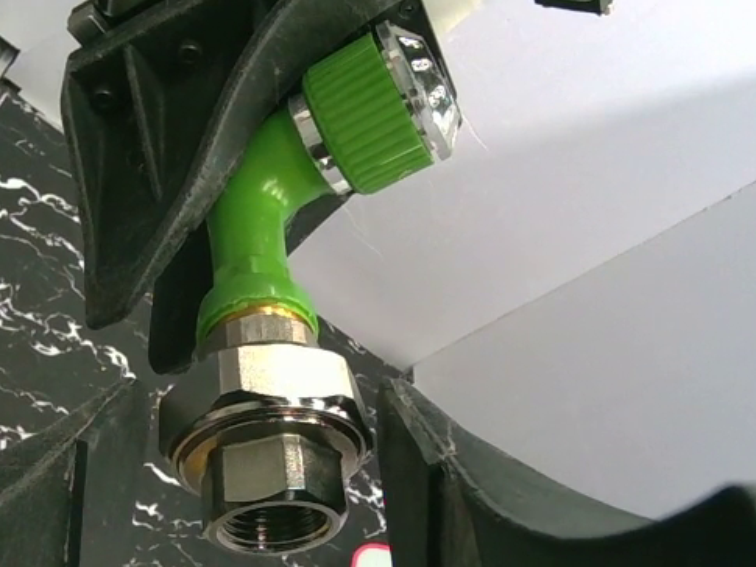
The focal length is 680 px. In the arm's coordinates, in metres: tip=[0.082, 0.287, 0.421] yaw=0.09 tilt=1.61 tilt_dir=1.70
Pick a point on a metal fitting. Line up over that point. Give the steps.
Metal fitting: at (262, 426)
Going straight down, the gripper lands at: (258, 392)
Offset right in the picture: about -0.012 m
Offset up in the picture: about -0.021 m
Picture right, in the arm's axes = (cos(yaw), sin(yaw)) = (cos(0.09), sin(0.09)) = (0.996, 0.090)
Picture up, in the arm's axes = (-sin(yaw), cos(yaw)) = (-0.090, 0.996)
Move = offset right * picture right + offset up * picture up = -0.012 * (0.996, 0.090) + (-0.021) * (-0.090, 0.996) = (-0.010, -0.022) m
Goal = tip + move = (0.082, 0.287) + (-0.010, -0.022) = (0.072, 0.265) m
Length of the move = sqrt((-0.010)^2 + (-0.022)^2) = 0.024 m
Lined up already (within 0.02 m)? 0.024 >= 0.02, so no
